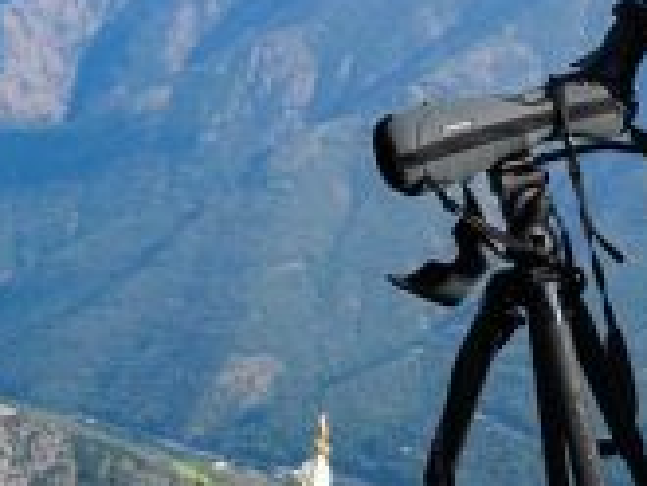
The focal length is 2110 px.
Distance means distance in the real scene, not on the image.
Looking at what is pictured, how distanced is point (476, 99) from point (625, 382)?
1.61 ft

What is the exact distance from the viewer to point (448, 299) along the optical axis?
321 cm

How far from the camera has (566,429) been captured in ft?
10.5

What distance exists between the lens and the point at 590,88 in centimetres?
325

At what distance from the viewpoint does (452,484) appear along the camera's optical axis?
3119 mm

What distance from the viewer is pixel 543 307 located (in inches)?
124

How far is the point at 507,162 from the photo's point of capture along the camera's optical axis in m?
3.22

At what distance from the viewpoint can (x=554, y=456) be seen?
3.26 metres

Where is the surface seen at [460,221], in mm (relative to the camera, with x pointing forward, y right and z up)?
(3118, 203, 32)

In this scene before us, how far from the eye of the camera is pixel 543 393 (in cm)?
317

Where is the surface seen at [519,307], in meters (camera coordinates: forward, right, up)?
(3.23, 0.30, -0.10)

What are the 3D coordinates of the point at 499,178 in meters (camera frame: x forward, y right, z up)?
(3.23, 0.27, 0.10)

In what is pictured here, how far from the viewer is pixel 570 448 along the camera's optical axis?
3.20m
